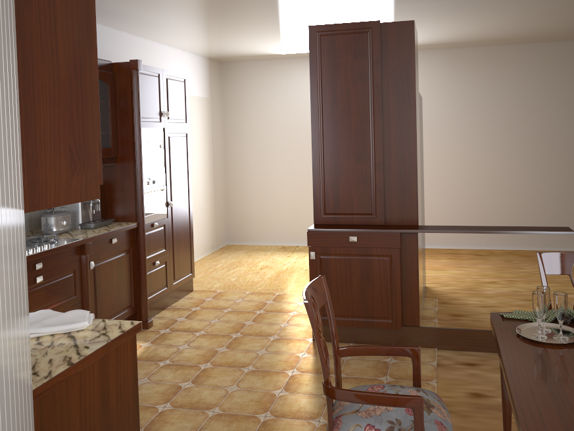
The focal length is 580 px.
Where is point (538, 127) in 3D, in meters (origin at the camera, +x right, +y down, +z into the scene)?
(2.98, -1.04, 6.77)

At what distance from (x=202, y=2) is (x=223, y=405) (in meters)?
2.79

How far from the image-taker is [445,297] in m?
5.12

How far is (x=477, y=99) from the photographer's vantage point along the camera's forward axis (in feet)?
22.6

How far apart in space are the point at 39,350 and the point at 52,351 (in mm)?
45

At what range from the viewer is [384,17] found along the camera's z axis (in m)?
4.92

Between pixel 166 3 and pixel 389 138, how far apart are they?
1931mm

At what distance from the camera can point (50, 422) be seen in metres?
1.60

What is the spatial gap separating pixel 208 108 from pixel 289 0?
10.6 ft

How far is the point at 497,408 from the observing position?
3105mm

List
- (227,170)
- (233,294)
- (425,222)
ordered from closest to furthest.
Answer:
1. (233,294)
2. (425,222)
3. (227,170)

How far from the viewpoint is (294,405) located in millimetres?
3203

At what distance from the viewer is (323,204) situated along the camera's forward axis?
4.12 metres

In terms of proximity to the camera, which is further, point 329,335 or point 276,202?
point 276,202

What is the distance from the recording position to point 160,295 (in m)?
4.90

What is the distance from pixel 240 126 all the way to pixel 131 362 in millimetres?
5961

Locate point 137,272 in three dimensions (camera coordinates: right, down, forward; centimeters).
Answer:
(-114, 43, 451)

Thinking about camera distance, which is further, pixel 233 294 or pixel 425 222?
pixel 425 222

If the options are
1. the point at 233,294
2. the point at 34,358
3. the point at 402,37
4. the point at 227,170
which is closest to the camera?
the point at 34,358

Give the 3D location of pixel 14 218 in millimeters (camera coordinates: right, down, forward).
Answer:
(-573, 4, 1241)

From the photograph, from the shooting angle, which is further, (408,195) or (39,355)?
(408,195)

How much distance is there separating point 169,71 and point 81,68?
336 centimetres

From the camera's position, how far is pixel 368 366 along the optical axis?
3.69 m
